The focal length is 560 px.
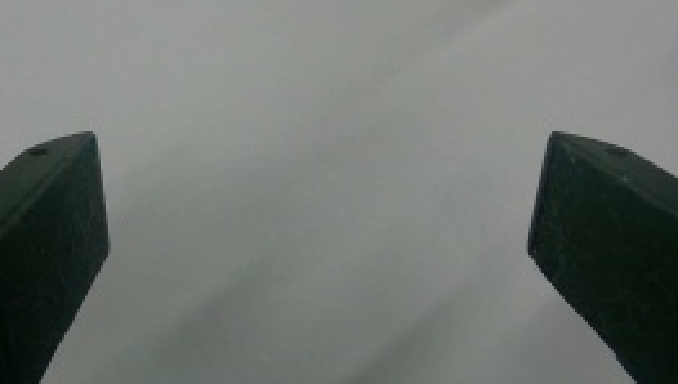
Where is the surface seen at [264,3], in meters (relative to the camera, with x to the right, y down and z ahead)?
(-0.023, -0.057, 0.166)

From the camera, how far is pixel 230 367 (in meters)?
0.119

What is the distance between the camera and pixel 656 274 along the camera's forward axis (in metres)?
0.080

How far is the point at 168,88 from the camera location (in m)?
0.150

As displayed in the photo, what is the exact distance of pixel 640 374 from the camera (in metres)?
0.083

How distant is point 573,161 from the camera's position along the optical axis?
0.093m

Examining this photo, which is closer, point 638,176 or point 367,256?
point 638,176

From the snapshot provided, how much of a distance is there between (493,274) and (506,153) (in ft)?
0.110

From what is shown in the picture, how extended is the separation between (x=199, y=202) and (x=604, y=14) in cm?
13.1

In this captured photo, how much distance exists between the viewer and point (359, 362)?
12.2cm

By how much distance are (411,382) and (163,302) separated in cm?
5.7

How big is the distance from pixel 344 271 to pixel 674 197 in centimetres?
7.0

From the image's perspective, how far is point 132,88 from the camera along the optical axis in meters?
0.149

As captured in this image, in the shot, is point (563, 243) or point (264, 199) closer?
point (563, 243)

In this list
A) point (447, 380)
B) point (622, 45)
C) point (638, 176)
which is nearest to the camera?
point (638, 176)

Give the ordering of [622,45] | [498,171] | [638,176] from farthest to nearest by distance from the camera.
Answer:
1. [622,45]
2. [498,171]
3. [638,176]

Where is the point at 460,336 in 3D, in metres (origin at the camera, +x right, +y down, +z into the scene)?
(0.026, 0.032, 0.127)

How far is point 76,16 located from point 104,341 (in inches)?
3.85

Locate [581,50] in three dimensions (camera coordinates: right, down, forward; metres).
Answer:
(0.069, -0.041, 0.166)

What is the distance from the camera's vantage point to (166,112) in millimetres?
146

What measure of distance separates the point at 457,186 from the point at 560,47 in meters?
0.057

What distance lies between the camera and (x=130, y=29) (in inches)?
6.21

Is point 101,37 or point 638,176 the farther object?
point 101,37
